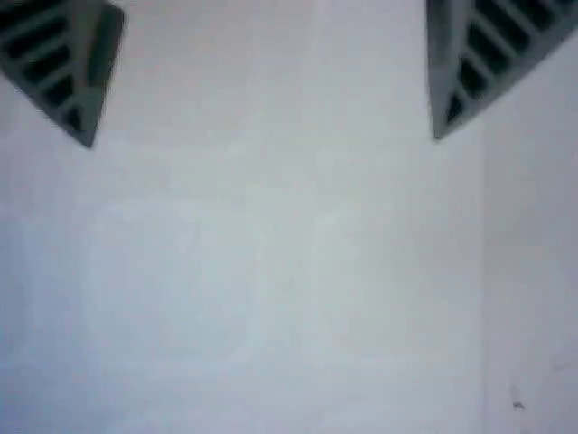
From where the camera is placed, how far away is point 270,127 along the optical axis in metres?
0.234

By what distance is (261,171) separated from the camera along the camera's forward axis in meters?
0.235

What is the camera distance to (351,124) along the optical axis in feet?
0.759

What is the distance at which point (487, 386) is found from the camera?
8.84 inches

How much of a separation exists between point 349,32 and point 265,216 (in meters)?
0.114

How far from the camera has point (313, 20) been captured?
0.762 ft

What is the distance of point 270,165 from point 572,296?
180 mm

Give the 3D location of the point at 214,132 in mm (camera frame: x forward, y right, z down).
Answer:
(236, -43, -49)

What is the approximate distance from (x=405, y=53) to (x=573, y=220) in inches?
5.07

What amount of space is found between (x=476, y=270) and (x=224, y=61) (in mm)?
185

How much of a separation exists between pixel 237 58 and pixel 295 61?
0.034 meters

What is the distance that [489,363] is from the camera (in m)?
0.225

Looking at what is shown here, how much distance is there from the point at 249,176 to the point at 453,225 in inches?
4.64

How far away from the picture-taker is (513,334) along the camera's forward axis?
0.735ft

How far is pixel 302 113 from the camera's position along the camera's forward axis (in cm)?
23.3

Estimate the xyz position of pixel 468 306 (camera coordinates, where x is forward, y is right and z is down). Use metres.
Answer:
(0.226, 0.099, 0.049)

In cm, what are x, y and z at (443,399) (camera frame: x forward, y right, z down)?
(22.6, 8.6, 10.0)

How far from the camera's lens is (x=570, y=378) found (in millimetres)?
220
